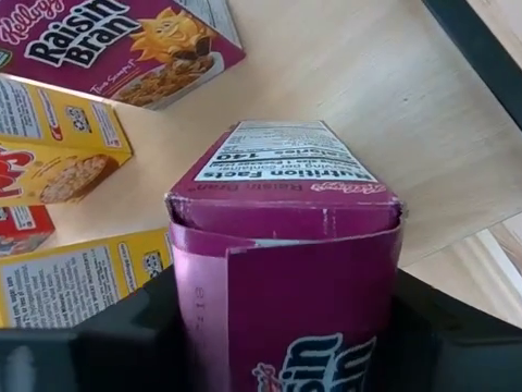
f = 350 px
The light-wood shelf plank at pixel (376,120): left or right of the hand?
Right

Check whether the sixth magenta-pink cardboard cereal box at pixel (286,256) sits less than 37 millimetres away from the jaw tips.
Nope

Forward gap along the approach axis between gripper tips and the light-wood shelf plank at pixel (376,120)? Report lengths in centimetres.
Around 8.2 centimetres

